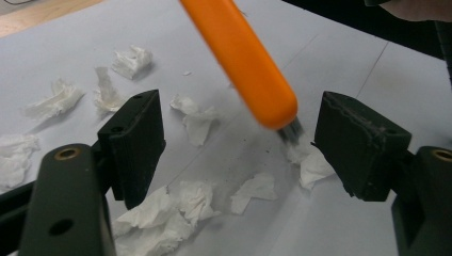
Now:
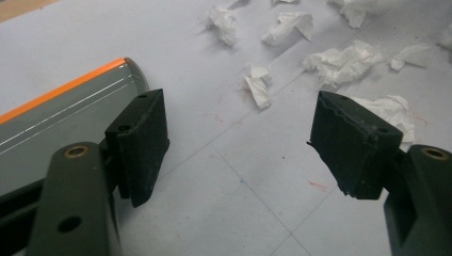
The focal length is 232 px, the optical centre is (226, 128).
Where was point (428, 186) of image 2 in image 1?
on the gripper
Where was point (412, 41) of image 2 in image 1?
[262, 157]
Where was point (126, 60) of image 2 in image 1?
out of view
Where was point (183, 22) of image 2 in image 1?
out of view
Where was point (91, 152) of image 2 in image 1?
on the gripper
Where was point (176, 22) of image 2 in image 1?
out of view
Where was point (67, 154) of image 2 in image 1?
on the gripper
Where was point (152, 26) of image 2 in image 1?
out of view
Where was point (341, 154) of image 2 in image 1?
on the gripper
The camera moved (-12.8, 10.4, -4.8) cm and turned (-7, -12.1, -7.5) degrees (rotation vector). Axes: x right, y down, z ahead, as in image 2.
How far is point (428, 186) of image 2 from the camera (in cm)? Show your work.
Match in image 1: it moves with the camera, so can't triangulate
Estimated depth ~ 5.9 cm
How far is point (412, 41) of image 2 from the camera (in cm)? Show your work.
Match in image 1: (262, 157)
Lens distortion: small
Corrected for the turn = (262, 157) rotated by (7, 12.1, 7.5) degrees = (311, 137)
Disparity in x = 311 - 412 = -101 px
Pixels from centre = 311 - 226 = 85 px
Depth = (focal length * move right - pixels from centre * move ahead) / disparity = (232 * (-12.8) - 85 * (-4.8)) / (-101) = (-2969.6 - (-408)) / (-101) = -2561.6 / (-101) = 25.4 cm
